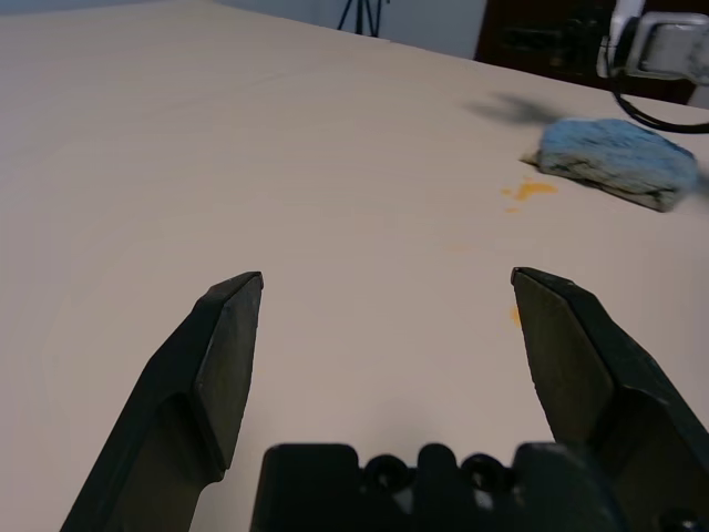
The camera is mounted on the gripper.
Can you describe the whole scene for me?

A pair of dark gripper jaws reaches over a wide, pale, mostly empty table. A crumpled blue and greyish cloth lies toward the upper right, with orange spots near it. Behind the table are the legs of a dark stand, a pale wall, and some dark and light equipment with a black cable.

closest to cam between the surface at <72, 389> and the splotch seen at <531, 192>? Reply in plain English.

The surface at <72, 389> and the splotch seen at <531, 192> differ in depth, and the closer of them is the surface at <72, 389>.

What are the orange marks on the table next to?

Some of them are right next to the blue cloth.

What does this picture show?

It shows a pale tabletop seen between two dark gripper fingers, with a folded blue cloth and some orange stains on it.

